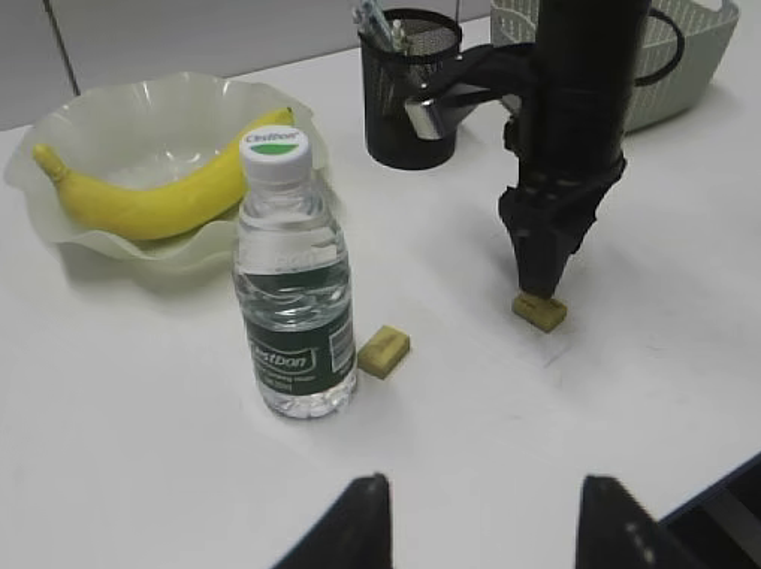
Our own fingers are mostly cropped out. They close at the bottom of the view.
In the photo, the bottle @ x=293, y=284 is found to the left of the gripper.
The forward distance from the fingertips along the tool axis to the bottle @ x=293, y=284 is 24.3 centimeters.
Along where the gripper points, the separation between its tips and the plate @ x=100, y=245 is 36.7 centimeters.
